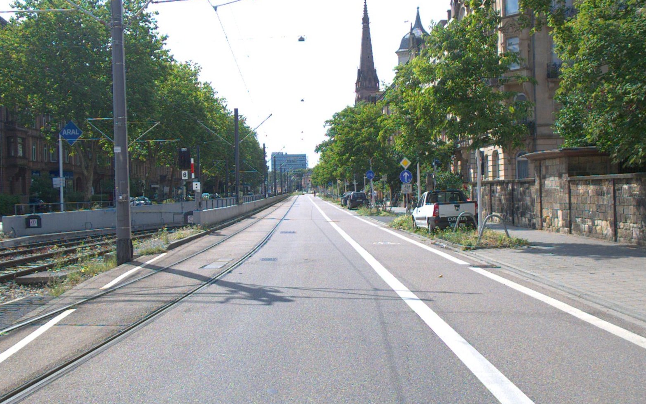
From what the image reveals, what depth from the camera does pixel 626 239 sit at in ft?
58.2

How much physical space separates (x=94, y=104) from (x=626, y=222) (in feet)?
154

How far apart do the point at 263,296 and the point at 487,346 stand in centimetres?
397

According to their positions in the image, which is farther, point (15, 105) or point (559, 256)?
point (15, 105)

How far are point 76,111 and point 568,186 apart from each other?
47.8 metres

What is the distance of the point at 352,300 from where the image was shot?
944 cm

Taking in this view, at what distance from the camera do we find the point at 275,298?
31.5ft

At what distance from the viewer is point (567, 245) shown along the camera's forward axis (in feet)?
56.3

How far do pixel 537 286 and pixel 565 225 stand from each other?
11622mm

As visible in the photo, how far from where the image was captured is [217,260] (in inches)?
594

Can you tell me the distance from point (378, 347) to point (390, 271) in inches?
255

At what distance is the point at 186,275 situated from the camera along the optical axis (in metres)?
12.4

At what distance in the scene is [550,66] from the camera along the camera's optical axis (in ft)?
147

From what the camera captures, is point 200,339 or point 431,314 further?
point 431,314

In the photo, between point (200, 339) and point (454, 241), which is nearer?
point (200, 339)

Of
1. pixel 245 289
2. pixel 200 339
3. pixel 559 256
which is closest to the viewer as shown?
pixel 200 339

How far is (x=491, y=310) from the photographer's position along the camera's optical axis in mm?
8867

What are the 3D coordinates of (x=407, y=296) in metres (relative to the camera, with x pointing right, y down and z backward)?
(1.25, 1.33, -9.88)

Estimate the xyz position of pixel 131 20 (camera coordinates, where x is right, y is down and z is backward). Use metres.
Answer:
(-4.53, -4.08, -15.51)

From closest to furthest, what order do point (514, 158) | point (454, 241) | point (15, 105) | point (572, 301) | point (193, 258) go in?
point (572, 301) → point (193, 258) → point (454, 241) → point (514, 158) → point (15, 105)

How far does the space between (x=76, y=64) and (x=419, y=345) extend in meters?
53.2

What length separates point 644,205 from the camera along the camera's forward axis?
16.7 metres

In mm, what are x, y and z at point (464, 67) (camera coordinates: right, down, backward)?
(4005, -3635, -18811)
